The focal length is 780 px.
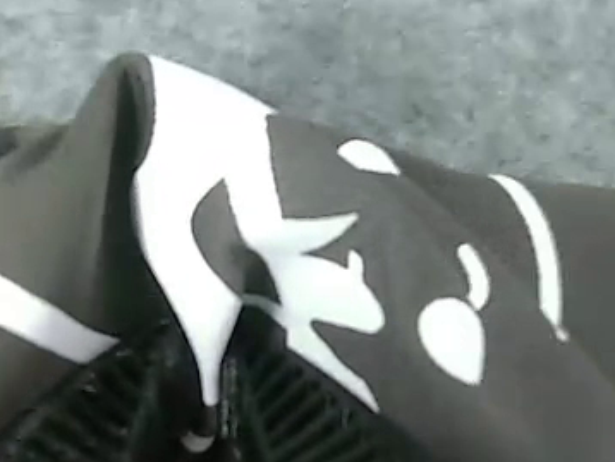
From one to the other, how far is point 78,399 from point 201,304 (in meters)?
0.027

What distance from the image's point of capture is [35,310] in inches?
4.68

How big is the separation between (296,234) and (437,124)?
4.8 centimetres

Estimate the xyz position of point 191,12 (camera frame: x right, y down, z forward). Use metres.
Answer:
(-0.022, -0.041, 0.145)

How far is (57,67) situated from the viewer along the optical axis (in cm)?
14.2

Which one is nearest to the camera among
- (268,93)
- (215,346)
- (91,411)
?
(91,411)

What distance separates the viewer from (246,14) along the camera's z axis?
0.147m

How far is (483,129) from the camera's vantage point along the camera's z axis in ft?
0.521

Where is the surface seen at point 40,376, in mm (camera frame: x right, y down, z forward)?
(-42, 23, 119)

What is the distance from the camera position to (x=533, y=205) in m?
0.145

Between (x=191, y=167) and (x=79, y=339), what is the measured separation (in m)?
0.033

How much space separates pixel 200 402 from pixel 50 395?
29 mm

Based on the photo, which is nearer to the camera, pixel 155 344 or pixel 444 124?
pixel 155 344

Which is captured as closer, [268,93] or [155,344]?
[155,344]

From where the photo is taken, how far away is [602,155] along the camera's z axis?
0.164 m

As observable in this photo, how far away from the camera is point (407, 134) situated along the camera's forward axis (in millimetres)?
156

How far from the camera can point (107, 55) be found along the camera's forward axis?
143 mm
